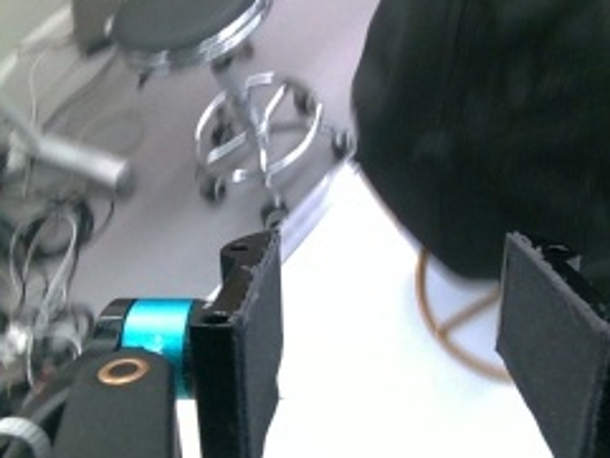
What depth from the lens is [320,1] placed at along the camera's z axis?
171.7 cm

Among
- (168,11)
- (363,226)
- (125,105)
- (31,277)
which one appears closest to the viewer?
(363,226)

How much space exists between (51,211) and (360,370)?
4.367ft

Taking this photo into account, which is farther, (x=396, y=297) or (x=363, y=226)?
(x=363, y=226)

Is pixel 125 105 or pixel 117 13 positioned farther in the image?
pixel 125 105

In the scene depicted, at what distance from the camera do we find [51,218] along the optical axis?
1496mm

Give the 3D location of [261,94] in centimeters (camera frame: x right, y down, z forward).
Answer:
(-10.7, -34.2, 142.6)

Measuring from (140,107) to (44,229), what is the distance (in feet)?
1.519

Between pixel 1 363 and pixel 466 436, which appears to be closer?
pixel 466 436

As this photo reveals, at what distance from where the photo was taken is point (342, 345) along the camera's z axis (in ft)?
1.301

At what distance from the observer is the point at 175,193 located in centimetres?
143.1

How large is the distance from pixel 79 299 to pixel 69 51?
42.54 inches

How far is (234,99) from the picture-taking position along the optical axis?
1214 mm

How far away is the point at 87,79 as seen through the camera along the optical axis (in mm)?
1867

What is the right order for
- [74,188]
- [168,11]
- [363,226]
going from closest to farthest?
[363,226], [168,11], [74,188]

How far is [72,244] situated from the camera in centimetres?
142.6

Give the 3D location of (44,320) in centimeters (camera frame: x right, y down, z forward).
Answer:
(-60.2, 21.3, 129.7)

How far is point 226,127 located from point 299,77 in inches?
10.71

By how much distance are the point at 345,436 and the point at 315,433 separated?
0.021 meters

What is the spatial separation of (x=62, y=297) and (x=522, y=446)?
4.072 ft

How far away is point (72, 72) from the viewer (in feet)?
6.303

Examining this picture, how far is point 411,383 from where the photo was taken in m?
0.364

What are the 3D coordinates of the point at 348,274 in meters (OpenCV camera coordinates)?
(0.035, 0.036, 0.430)
